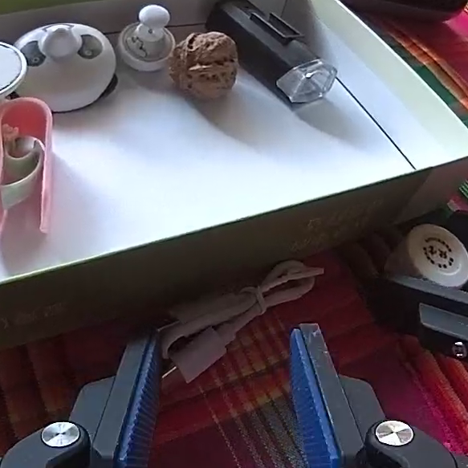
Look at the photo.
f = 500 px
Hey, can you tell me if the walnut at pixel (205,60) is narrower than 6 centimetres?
Yep.
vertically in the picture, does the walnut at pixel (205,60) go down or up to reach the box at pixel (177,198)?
Down.
